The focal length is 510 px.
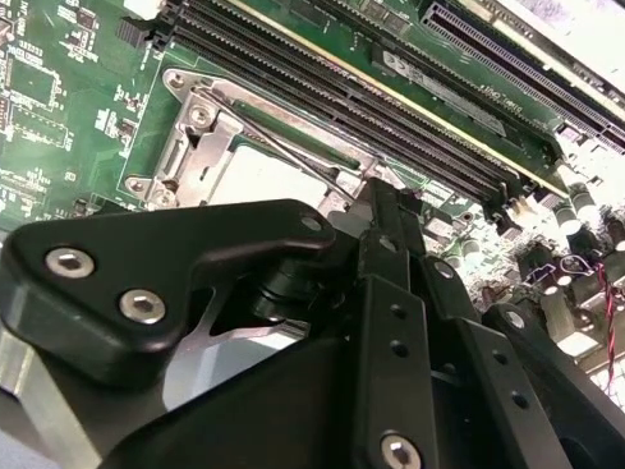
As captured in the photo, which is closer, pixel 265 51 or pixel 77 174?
pixel 265 51

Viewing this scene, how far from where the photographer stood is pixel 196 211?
9.8 cm

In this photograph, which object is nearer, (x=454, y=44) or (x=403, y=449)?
(x=403, y=449)

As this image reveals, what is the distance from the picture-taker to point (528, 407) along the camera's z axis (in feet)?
0.263

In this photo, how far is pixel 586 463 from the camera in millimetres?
87

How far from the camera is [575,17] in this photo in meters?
0.086

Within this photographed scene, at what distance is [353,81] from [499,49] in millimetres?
48

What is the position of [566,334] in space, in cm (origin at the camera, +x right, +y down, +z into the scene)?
(11.4, 4.5, 21.8)

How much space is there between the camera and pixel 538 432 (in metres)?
0.076

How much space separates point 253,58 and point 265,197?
0.055 metres

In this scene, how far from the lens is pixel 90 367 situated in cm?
7.0

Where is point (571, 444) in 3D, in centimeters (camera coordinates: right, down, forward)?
(4.9, 3.9, 9.1)

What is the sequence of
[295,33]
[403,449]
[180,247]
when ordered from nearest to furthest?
[403,449] < [180,247] < [295,33]

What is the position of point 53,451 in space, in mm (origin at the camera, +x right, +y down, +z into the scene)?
(-36, 30, 73)

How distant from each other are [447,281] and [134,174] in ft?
0.478

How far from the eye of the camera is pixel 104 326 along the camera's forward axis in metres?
0.068

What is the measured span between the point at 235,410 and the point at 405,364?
0.028m

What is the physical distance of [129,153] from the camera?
0.677ft

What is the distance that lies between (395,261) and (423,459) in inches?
2.22

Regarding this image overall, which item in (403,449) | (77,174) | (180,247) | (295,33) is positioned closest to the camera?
(403,449)

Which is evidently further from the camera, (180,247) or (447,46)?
(447,46)

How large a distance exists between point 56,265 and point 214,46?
114 millimetres

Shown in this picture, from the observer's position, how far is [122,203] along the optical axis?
0.226 meters
